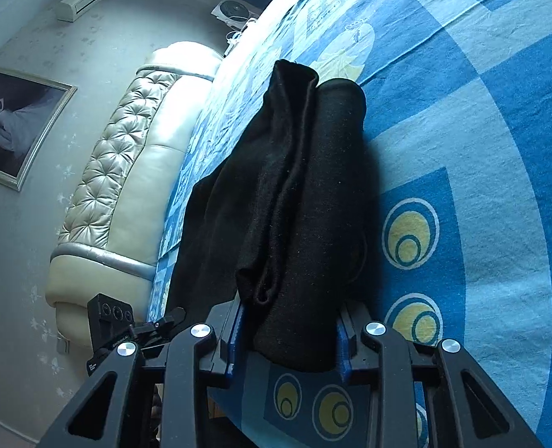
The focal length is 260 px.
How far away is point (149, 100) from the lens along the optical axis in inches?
49.03

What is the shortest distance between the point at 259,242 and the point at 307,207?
0.078 feet

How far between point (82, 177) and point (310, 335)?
4.733 feet

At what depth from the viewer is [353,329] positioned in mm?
82

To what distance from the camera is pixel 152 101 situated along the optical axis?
124.9 centimetres

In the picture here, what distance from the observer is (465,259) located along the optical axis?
0.274 ft

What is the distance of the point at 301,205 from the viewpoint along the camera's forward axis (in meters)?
0.105

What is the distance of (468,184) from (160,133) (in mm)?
1393

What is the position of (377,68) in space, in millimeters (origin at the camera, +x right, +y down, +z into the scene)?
(79, -123, 160)

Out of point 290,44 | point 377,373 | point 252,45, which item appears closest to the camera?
point 377,373

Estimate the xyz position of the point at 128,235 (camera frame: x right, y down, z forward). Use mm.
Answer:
(-672, 58, 1005)

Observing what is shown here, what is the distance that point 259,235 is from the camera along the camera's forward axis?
0.338 feet

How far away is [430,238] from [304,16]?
495 mm

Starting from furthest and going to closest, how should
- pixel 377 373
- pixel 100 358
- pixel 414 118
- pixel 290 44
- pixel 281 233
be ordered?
pixel 290 44 → pixel 100 358 → pixel 414 118 → pixel 281 233 → pixel 377 373

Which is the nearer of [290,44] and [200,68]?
[290,44]

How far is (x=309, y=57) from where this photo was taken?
280mm

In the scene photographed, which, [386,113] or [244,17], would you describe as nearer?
[386,113]

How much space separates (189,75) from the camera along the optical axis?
1352 mm

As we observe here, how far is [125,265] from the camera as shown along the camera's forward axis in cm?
95.3

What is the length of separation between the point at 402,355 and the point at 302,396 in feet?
0.347

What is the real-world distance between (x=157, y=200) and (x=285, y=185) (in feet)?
3.732

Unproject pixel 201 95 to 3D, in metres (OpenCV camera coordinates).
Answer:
(-0.461, -0.774, 1.337)
